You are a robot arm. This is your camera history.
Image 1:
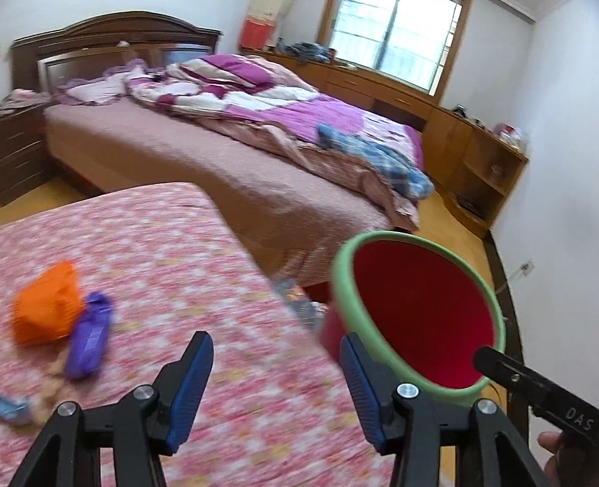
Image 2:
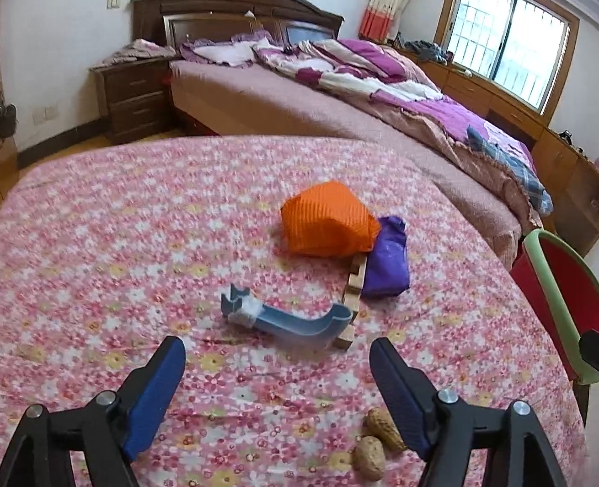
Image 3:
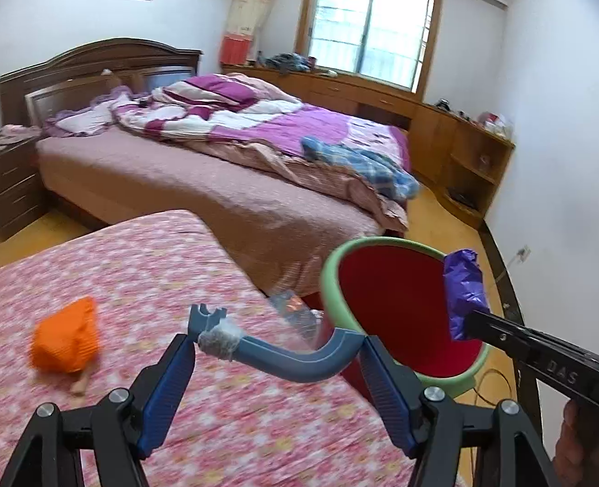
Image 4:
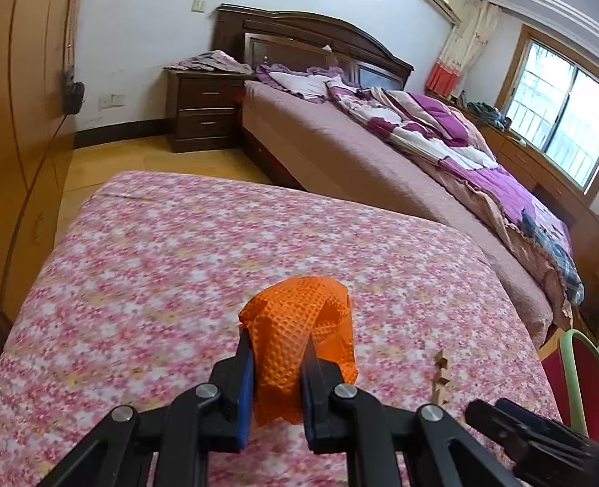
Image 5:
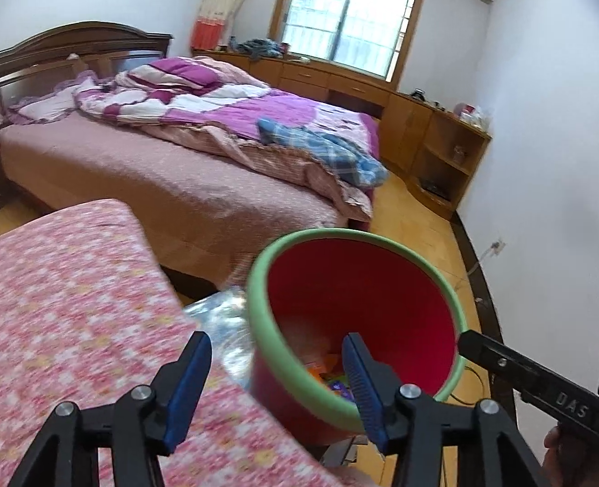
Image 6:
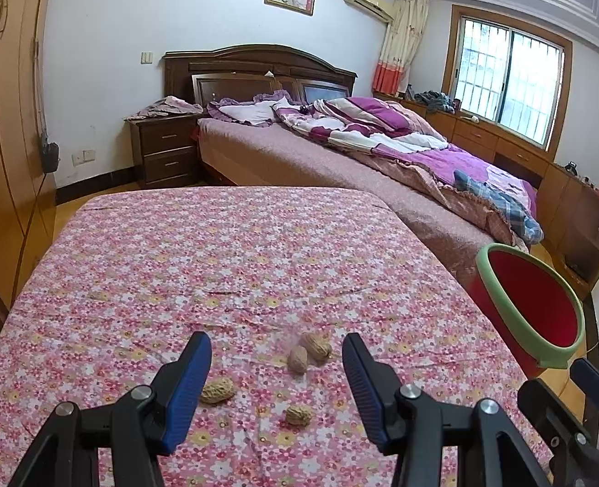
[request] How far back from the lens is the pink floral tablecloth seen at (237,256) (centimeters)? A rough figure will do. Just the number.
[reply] 33
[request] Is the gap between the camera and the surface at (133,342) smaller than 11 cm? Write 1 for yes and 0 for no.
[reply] 0
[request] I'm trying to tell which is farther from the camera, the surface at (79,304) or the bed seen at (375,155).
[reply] bed seen at (375,155)
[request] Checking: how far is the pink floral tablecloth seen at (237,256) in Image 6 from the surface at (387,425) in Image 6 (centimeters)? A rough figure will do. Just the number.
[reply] 28
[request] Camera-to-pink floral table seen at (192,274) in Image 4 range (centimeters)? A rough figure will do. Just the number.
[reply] 22
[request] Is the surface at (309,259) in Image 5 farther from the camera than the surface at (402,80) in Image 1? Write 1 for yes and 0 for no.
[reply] 0
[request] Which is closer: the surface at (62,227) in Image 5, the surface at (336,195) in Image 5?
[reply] surface at (62,227) in Image 5
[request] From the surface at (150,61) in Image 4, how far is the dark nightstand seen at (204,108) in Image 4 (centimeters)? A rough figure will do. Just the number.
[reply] 54
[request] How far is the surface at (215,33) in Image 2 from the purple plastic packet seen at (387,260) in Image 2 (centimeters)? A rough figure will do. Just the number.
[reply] 211
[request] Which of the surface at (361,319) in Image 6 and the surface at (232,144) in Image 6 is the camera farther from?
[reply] surface at (232,144) in Image 6
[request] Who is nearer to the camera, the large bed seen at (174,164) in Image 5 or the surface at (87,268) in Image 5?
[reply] surface at (87,268) in Image 5
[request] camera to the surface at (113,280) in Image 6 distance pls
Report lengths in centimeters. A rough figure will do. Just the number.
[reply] 26
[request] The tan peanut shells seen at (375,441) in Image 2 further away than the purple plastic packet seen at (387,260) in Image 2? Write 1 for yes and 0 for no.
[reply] 0
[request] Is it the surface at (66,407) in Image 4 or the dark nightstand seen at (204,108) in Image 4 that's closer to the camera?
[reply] surface at (66,407) in Image 4
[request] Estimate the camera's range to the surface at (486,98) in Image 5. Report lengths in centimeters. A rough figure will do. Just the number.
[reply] 182
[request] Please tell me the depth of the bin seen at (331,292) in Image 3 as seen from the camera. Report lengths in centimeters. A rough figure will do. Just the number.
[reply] 29
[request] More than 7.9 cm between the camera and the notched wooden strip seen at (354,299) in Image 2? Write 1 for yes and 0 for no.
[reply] 1
